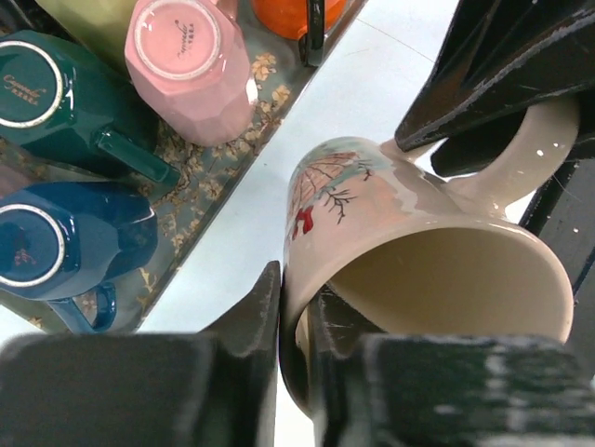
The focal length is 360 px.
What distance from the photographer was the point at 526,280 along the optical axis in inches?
4.75

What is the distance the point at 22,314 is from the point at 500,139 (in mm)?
376

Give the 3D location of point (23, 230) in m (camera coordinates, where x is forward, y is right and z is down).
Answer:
(0.202, -0.155, 0.002)

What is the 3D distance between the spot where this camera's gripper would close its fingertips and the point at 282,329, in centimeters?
4.2

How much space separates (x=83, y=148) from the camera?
22.7 cm

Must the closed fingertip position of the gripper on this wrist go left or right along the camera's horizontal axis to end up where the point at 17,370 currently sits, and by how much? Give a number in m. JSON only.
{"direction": "left", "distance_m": 0.024}

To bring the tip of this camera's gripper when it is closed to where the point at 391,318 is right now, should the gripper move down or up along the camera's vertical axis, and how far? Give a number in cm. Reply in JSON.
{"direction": "down", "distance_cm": 2.7}

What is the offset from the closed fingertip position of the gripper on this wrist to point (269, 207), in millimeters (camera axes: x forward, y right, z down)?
(177, -26, -35)

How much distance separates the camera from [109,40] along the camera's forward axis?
0.803 ft

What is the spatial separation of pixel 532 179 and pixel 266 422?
0.327 feet

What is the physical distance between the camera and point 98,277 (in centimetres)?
23.6

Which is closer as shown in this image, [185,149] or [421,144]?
[421,144]

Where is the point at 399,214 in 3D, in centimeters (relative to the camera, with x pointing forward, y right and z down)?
(10.0, 2.7, -0.3)

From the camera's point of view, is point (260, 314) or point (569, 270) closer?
point (260, 314)

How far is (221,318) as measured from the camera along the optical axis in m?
0.09

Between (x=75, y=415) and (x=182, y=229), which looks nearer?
(x=75, y=415)

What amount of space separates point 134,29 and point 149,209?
0.15 metres

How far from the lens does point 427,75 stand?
0.33m

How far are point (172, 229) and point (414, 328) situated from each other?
0.748 ft

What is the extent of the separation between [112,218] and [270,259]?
137 mm

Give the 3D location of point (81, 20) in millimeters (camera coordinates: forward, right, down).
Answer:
(225, -137, -129)

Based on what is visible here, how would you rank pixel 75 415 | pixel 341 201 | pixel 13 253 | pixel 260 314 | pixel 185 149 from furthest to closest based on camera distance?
pixel 185 149 → pixel 13 253 → pixel 341 201 → pixel 260 314 → pixel 75 415

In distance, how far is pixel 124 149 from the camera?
240 millimetres

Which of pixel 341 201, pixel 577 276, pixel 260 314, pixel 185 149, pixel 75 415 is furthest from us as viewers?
pixel 577 276

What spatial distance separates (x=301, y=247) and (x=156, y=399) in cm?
9.0

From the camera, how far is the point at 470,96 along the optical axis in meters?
0.11

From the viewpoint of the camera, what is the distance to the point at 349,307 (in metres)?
0.10
